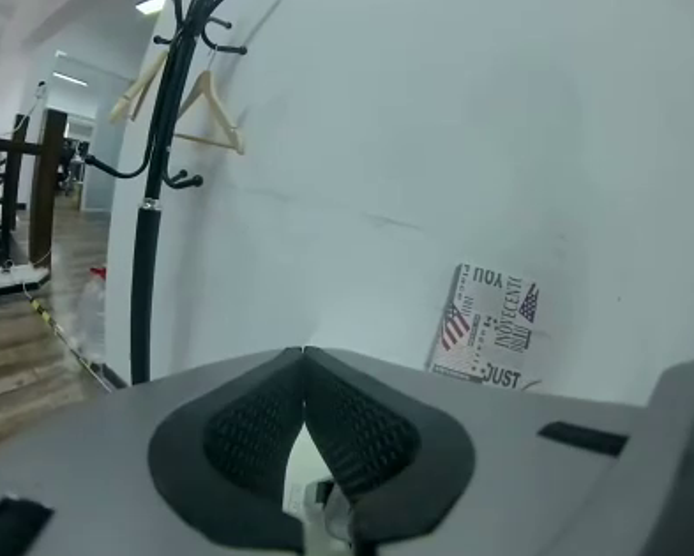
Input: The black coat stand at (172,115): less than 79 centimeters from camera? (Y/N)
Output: Y.
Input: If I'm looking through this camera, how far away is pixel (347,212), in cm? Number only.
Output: 58.4
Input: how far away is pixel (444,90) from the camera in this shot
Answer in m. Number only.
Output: 0.481
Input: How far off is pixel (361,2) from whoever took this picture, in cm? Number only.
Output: 45.1
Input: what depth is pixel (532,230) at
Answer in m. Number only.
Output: 0.515
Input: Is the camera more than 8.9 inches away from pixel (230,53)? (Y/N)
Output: Y.
